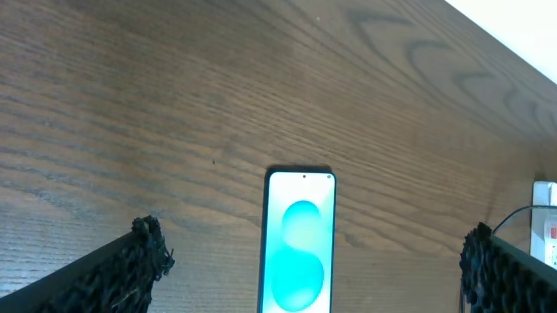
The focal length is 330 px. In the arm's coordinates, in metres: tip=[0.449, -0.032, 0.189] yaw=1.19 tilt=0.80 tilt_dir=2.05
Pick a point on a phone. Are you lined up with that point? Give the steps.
Phone: at (298, 214)
Spot straight below the gripper: (175, 199)
Gap right in the image ≈ 0.107 m
Gap up in the image ≈ -0.016 m
Image right, in the arm's axes = (cos(yaw), sin(yaw)) = (cos(1.19), sin(1.19)) = (0.372, 0.928)
Image up, in the arm's axes = (-sin(yaw), cos(yaw)) = (-0.928, 0.372)
Move = gap right * image right + gap up * image up = 0.107 * (0.372, 0.928) + (-0.016) * (-0.928, 0.372) = (0.055, 0.093) m
New position = tip + move = (0.449, -0.032) + (0.055, 0.093) = (0.504, 0.061) m
Length of the move = sqrt(0.055^2 + 0.093^2) = 0.108 m
Lined up (within 0.02 m)? 0.108 >= 0.02, so no
